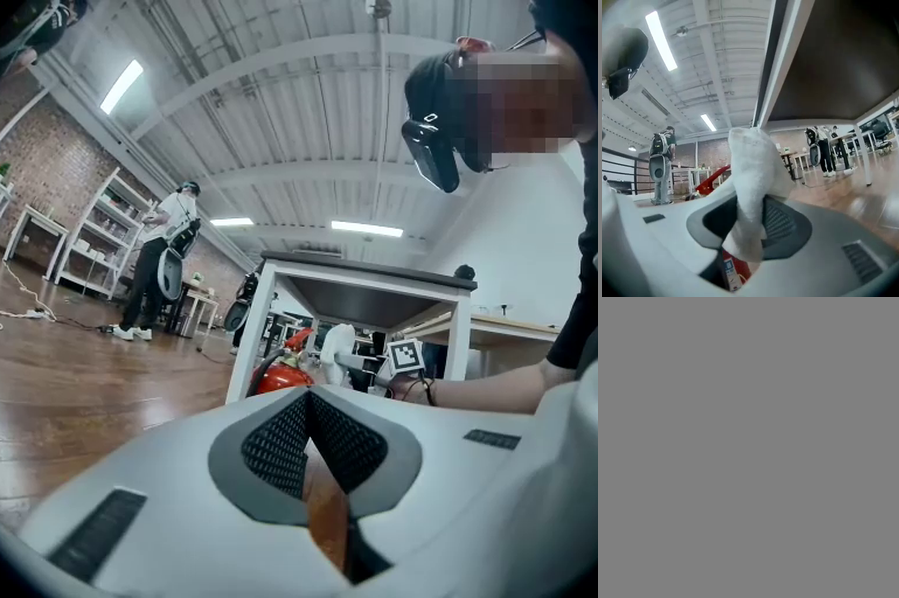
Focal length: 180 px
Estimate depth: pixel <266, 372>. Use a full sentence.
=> In camera coordinates, pixel <266, 372> has a depth of 0.31 meters.
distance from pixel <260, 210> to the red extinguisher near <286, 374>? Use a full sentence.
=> Pixel <260, 210> and the red extinguisher near <286, 374> sit about 4.36 meters from each other.
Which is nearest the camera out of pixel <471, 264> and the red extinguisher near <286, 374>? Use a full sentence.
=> Between pixel <471, 264> and the red extinguisher near <286, 374>, the one more in the foreground is the red extinguisher near <286, 374>.
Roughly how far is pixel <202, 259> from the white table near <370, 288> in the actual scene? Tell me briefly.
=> Straight-line distance, pixel <202, 259> to the white table near <370, 288>: 5.24 meters.
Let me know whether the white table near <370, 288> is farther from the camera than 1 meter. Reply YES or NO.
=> NO
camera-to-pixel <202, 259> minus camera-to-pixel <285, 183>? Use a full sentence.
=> Subtracting the depth of pixel <285, 183> from that of pixel <202, 259> gives 1.75 meters.
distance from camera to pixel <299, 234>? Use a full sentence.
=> The range from the camera to pixel <299, 234> is 4.17 meters.
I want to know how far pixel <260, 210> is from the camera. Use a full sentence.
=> The distance from the camera to pixel <260, 210> is 3.94 meters.
